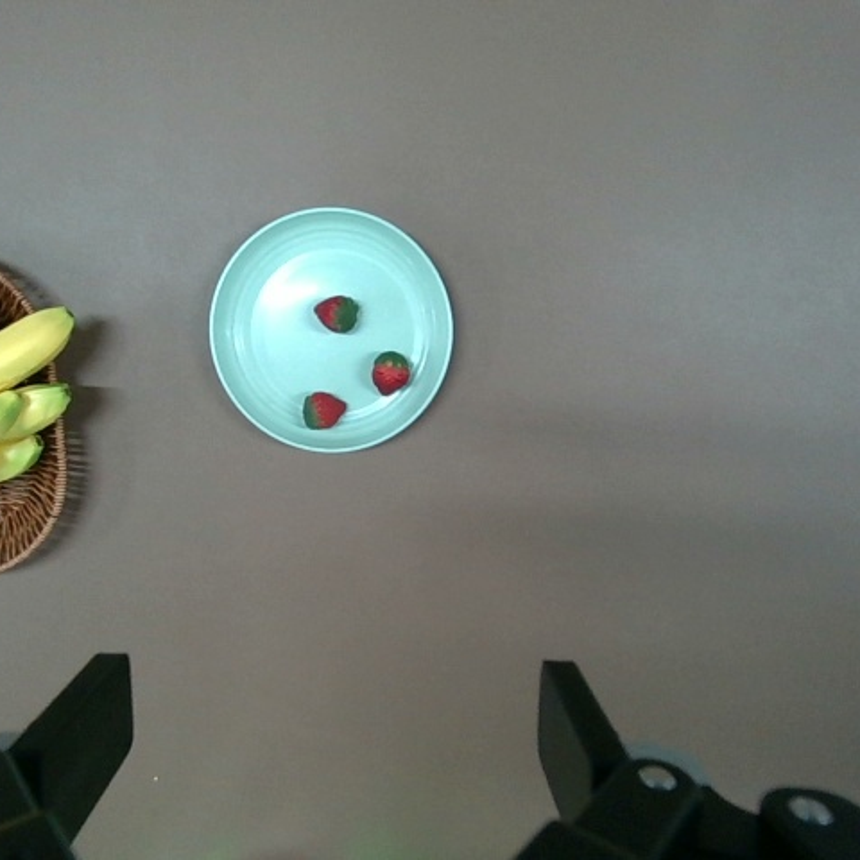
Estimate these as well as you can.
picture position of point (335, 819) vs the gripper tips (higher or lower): lower
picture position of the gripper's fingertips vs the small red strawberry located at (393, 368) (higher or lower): lower
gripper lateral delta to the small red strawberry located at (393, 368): right 20 mm
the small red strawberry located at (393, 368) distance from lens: 573 mm
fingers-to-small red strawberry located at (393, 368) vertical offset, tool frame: up 83 mm
